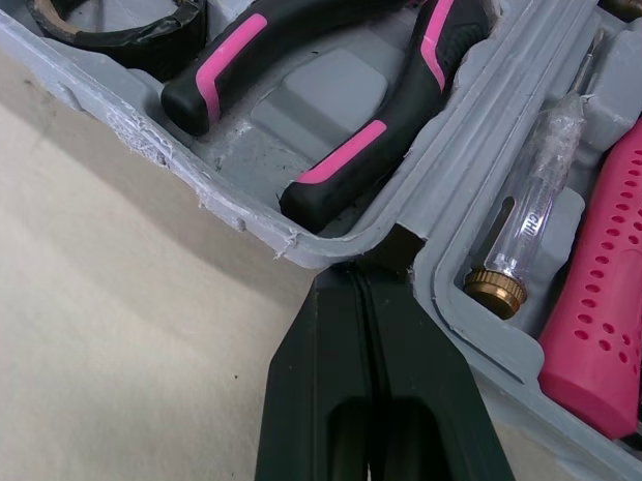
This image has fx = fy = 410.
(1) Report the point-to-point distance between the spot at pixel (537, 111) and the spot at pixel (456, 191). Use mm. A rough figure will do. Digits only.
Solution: 44
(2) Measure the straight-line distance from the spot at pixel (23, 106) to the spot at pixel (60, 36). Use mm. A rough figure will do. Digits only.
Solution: 20
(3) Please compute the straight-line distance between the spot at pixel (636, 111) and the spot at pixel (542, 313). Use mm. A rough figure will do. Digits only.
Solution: 78
